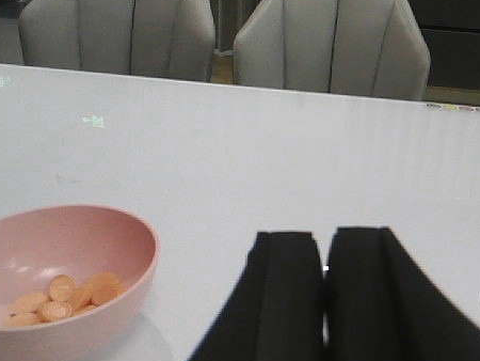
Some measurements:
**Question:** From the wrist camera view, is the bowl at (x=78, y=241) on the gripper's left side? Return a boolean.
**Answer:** true

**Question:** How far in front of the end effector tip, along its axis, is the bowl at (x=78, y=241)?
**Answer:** about 23.3 centimetres

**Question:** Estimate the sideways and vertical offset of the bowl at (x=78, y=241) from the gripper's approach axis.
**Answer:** 17.5 centimetres to the left, then 14.4 centimetres down

